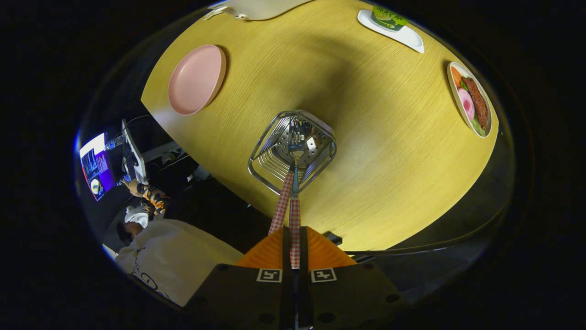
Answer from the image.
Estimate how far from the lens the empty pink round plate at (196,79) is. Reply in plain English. In this image, the depth of the empty pink round plate at (196,79) is roughly 21.8 centimeters.
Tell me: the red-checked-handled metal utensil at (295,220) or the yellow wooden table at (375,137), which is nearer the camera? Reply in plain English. From the camera's viewpoint, the closer of the red-checked-handled metal utensil at (295,220) and the yellow wooden table at (375,137) is the red-checked-handled metal utensil.
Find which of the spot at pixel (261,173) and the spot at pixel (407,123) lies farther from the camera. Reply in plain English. Seen from the camera, of the spot at pixel (261,173) and the spot at pixel (407,123) the further one is the spot at pixel (261,173).
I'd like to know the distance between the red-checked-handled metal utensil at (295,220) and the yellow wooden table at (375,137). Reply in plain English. The straight-line distance between the red-checked-handled metal utensil at (295,220) and the yellow wooden table at (375,137) is 19.2 centimeters.
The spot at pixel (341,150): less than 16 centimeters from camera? no
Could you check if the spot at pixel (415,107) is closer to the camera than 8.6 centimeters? no
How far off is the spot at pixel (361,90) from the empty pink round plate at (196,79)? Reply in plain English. The distance of the empty pink round plate at (196,79) from the spot at pixel (361,90) is about 34.8 centimeters.
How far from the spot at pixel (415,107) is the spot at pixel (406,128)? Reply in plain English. The Euclidean distance from the spot at pixel (406,128) to the spot at pixel (415,107) measures 4.8 centimeters.
